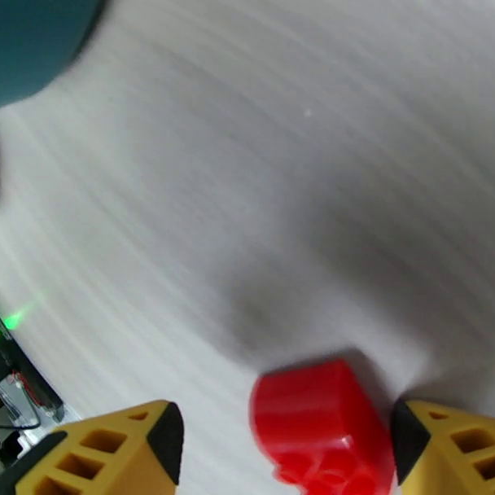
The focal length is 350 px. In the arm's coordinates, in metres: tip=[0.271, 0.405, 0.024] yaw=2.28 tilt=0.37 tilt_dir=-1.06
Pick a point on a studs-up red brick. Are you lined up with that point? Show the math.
Studs-up red brick: pixel (317, 427)
Spot straight below the gripper: (301, 422)
Gap right in the image ≈ 0.006 m
Gap up in the image ≈ 0.009 m
Image right, in the arm's axes = (cos(yaw), sin(yaw)) = (cos(2.28), sin(2.28)) = (-0.651, 0.759)
Image up, in the arm's axes = (-sin(yaw), cos(yaw)) = (-0.759, -0.651)
Move = gap right × image right + gap up × image up = 0.006 × (-0.651, 0.759) + 0.009 × (-0.759, -0.651) = (-0.011, -0.001) m
Goal = tip + move = (0.271, 0.405) + (-0.011, -0.001) = (0.260, 0.404) m
Distance to move = √((-0.011)² + (-0.001)²) = 0.011 m
Lined up (within 0.02 m)? 0.011 < 0.02, so yes
